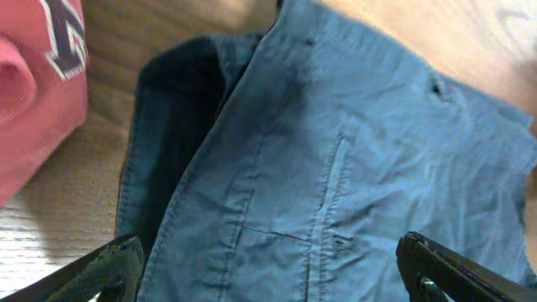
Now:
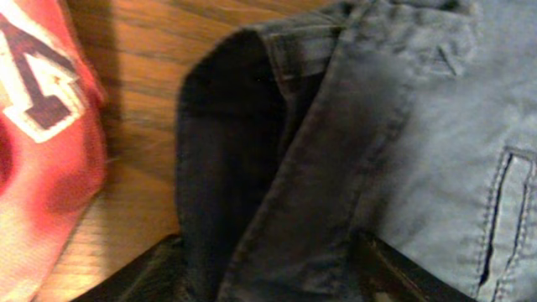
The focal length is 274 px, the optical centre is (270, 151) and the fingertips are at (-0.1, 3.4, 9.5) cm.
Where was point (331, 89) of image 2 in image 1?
[249, 74]
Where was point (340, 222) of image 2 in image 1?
[250, 164]
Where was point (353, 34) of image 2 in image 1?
[263, 47]
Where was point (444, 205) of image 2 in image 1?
[307, 162]
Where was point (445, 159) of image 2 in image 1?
[309, 135]
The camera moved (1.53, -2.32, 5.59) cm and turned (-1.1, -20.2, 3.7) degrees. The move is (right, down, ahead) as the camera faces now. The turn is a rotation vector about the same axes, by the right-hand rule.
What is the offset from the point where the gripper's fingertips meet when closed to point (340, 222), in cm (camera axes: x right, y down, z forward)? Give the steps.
Same point in image 1: (250, 164)
Lens distortion: small
With the camera's turn undone = (250, 164) rotated by (1.1, 20.2, -3.7) degrees = (349, 157)
Shift in y = 157 − 222 = -65 px
Pixels from centre = 157 − 151 = 6 px
Depth = (focal length × move down − pixels from centre × move ahead) ÷ shift = (274 × (-2.32) − 6 × 5.59) ÷ (-65) = (-635.68 − 33.54) ÷ (-65) = -669.22 ÷ (-65) = 10.3 cm
Right of the camera = (x − centre x) × depth ÷ focal length = (340 − 270) × 10.3 ÷ 274 = 2.6 cm
Down from the camera = (y − centre y) × depth ÷ focal length = (222 − 151) × 10.3 ÷ 274 = 2.7 cm
From the fingertips = (right, down, depth) − fingertips = (2.6, 2.7, 10.3) − (-0.1, 3.4, 9.5) = (2.7, -0.7, 0.8) cm
Would the fingertips close on that exact spot? maybe
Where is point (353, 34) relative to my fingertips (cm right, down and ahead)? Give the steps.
Same point in image 1: (263, 47)
Lens distortion: small
With the camera's turn undone = (263, 47) rotated by (1.1, 20.2, -3.7) degrees = (356, 33)
Shift in x = 356 − 353 = 3 px, too small to triangulate
Depth ≈ 9.1 cm
Right of the camera = (x − centre x) × depth ÷ focal length = (353 − 270) × 9.1 ÷ 274 = 2.8 cm
Down from the camera = (y − centre y) × depth ÷ focal length = (34 − 151) × 9.1 ÷ 274 = -3.9 cm
From the fingertips = (right, down, depth) − fingertips = (2.8, -3.9, 9.1) − (-0.1, 3.4, 9.5) = (2.9, -7.3, -0.4) cm
Would the fingertips close on that exact spot? no
